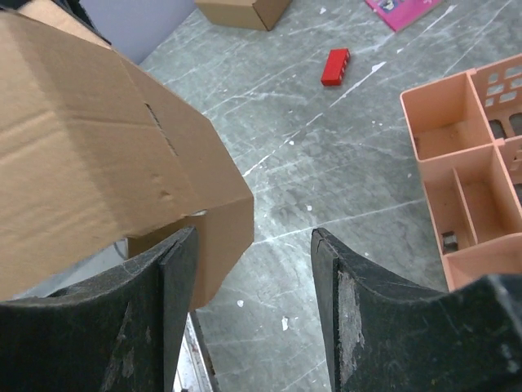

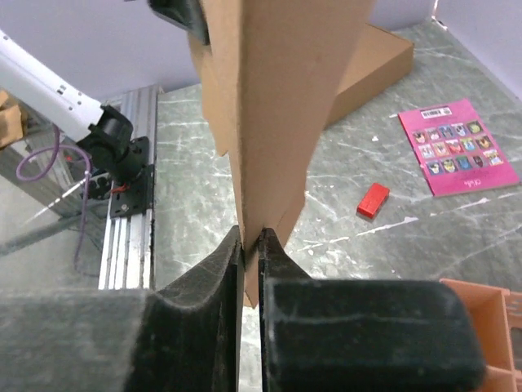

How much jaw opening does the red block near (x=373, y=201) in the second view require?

Close to 3.1 centimeters.

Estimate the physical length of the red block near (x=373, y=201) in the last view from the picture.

Estimated 6.4 centimeters.

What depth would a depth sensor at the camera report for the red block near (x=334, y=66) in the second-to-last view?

Approximately 48.4 centimeters.

